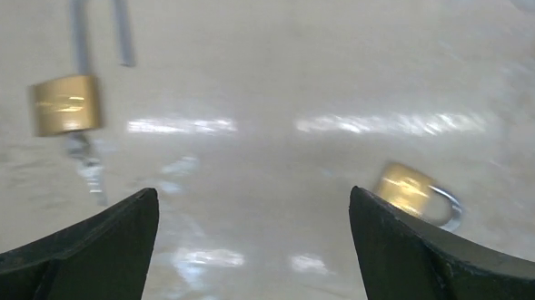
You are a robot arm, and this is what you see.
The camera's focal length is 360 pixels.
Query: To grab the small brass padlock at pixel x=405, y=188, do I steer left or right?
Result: right
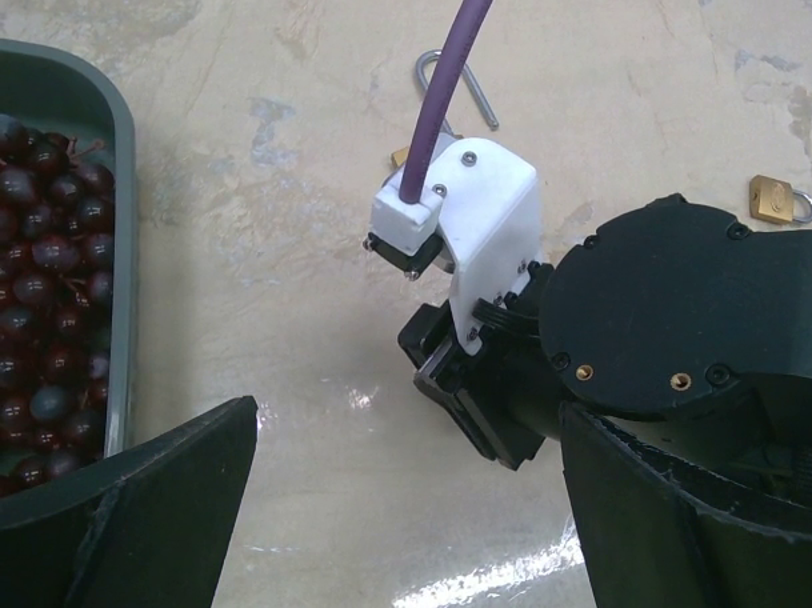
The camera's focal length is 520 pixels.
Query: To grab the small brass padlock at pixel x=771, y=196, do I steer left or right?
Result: right
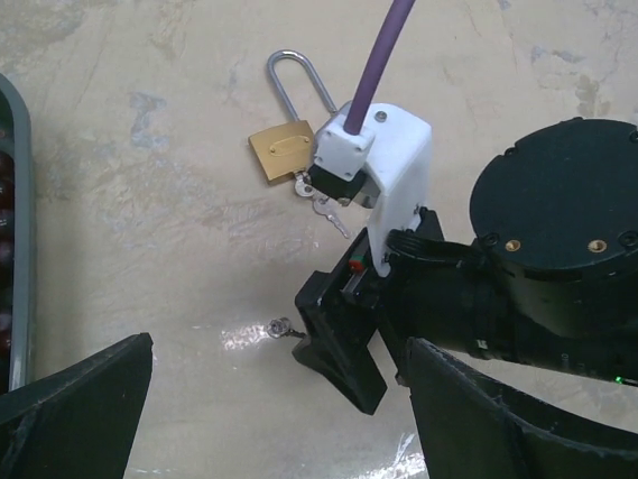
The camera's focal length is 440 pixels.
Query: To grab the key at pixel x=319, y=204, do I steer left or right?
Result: right
